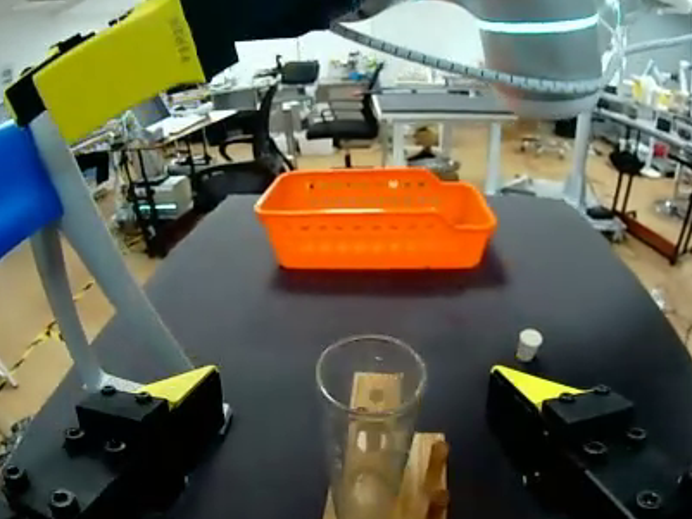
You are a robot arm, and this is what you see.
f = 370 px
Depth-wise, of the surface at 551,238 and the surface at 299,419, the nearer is the surface at 299,419.
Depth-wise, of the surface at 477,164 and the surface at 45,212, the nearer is the surface at 45,212.
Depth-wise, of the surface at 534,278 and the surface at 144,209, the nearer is the surface at 534,278.
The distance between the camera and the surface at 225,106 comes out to 470.3cm.
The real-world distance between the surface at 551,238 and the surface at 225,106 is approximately 514.4cm.
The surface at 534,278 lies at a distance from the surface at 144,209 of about 252.2cm.
